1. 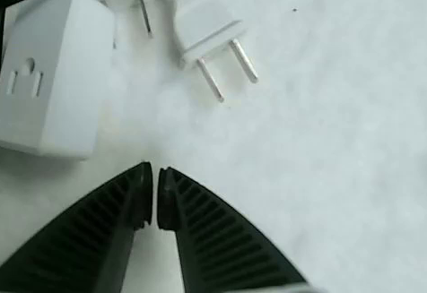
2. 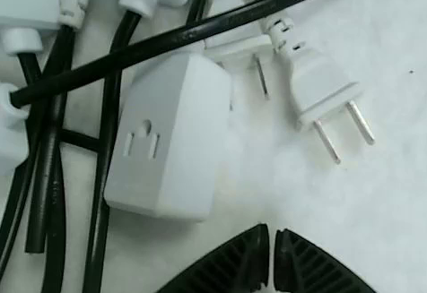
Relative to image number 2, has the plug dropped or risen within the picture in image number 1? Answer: Risen
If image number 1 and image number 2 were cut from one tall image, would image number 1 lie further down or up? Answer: Down
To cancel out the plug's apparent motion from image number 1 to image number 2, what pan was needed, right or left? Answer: Right
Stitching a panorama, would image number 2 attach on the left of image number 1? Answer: Yes
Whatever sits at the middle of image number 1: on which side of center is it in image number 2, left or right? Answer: Right
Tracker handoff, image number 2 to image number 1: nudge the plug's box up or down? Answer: Up
